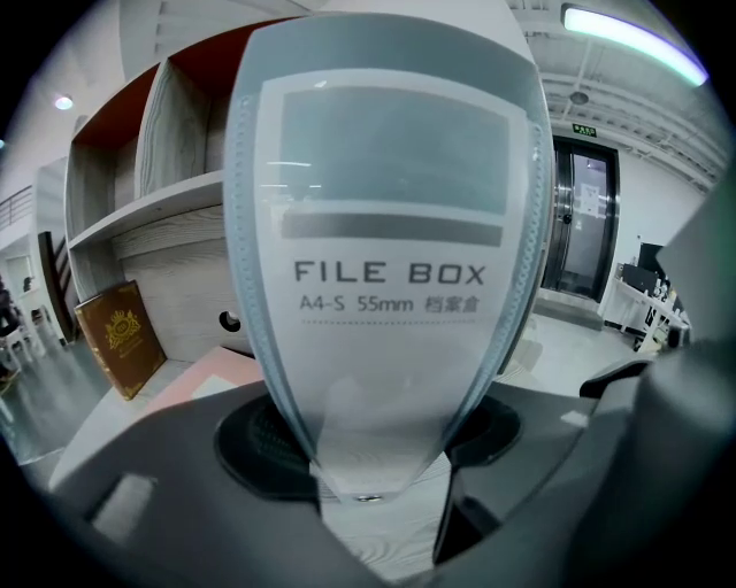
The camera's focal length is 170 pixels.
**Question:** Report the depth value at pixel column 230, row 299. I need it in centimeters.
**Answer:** 27.6 cm.

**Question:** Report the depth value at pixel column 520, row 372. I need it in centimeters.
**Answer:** 29.7 cm.

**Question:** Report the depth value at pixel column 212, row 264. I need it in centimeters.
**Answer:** 24.7 cm.

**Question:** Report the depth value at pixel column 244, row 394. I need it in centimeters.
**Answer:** 6.8 cm.

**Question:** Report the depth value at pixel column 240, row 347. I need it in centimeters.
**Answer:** 31.1 cm.

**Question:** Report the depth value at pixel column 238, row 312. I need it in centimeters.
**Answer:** 28.8 cm.

